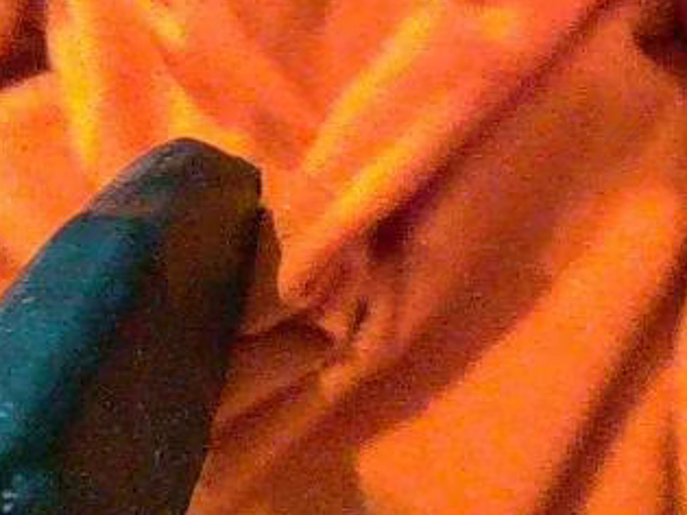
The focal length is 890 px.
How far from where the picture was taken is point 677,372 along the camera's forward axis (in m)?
0.10

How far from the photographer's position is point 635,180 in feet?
0.33

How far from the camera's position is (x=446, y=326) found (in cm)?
10.1

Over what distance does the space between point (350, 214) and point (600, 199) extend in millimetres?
31

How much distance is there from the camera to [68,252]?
7.7 cm

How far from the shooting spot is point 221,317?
0.298ft

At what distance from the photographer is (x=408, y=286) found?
9.7 cm

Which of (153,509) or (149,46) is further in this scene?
(149,46)

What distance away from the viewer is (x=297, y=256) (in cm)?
9.2

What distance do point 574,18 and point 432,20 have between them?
0.053ft

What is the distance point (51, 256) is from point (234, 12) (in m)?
0.04

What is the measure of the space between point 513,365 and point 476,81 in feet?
0.10

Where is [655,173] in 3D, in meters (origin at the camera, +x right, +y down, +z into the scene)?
(0.037, -0.010, 0.100)

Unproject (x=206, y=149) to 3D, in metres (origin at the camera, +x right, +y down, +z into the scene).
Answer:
(-0.014, -0.011, 0.093)

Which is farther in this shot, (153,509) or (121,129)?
(121,129)

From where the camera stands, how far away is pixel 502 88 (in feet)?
0.30

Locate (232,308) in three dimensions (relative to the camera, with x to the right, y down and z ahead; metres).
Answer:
(-0.011, 0.005, 0.093)

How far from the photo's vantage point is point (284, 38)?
0.11 metres

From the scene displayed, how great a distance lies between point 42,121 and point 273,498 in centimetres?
5.8
